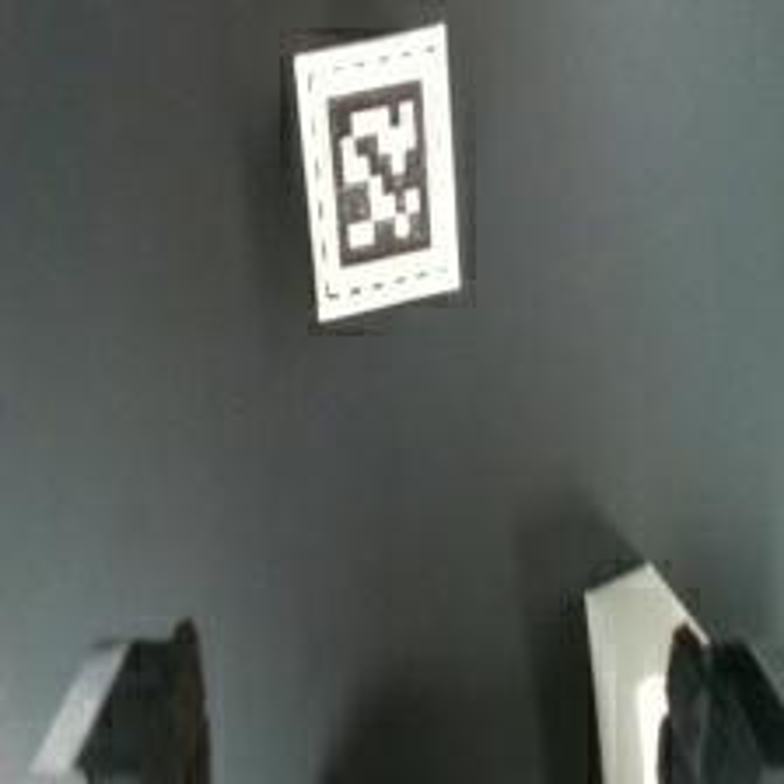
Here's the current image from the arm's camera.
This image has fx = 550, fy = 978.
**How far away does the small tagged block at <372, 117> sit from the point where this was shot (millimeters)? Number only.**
113

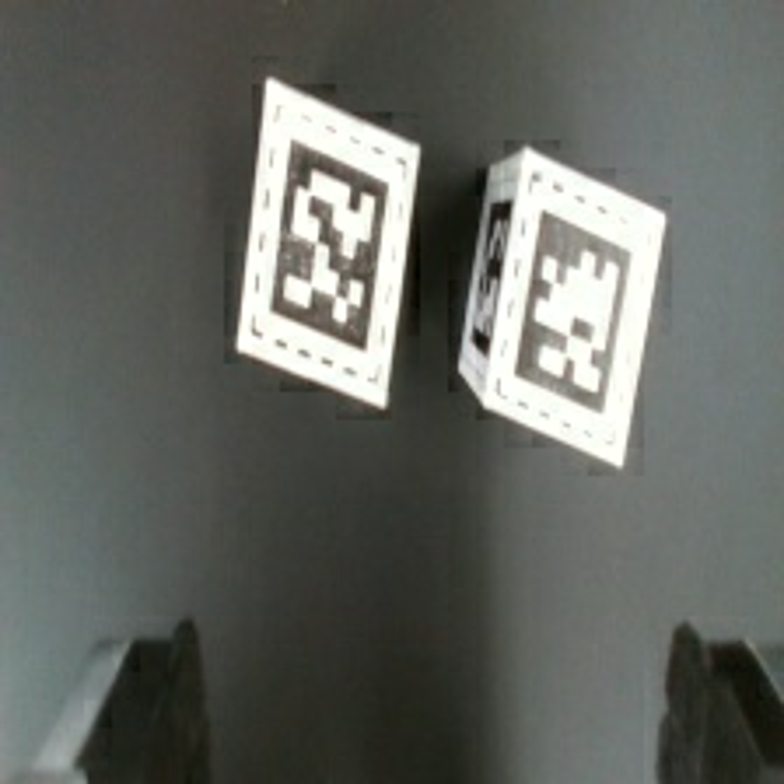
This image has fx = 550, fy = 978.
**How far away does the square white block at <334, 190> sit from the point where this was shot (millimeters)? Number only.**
109

